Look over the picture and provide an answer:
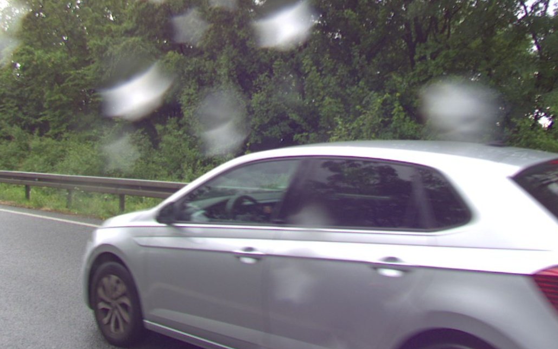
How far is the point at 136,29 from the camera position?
17427mm

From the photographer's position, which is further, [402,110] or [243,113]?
[243,113]

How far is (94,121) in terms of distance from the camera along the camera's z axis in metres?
19.3

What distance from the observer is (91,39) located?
19.5 m

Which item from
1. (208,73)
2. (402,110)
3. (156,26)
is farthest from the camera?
(156,26)

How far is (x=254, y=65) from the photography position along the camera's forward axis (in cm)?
1364

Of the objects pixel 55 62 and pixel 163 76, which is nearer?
pixel 163 76

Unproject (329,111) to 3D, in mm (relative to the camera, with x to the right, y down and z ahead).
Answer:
(1046, -1266, 11166)

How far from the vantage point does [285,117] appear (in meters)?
13.4

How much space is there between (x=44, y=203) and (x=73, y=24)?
1122 centimetres

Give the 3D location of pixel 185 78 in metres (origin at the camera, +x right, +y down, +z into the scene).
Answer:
(-2.70, -2.70, 15.44)

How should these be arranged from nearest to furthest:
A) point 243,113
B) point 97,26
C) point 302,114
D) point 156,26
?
point 302,114 → point 243,113 → point 156,26 → point 97,26

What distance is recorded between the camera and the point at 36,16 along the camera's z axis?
2089cm

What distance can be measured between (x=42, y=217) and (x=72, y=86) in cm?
847

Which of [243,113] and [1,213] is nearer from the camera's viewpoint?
[1,213]

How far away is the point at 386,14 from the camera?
11.1 meters

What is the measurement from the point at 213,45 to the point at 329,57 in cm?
386

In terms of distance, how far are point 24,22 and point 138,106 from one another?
26.2ft

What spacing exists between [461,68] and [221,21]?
649cm

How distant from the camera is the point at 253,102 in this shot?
11.8 metres

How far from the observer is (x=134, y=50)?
16153mm

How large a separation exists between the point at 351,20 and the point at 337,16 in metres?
0.33

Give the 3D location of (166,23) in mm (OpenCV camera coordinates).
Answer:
(-4241, -5510, 19905)
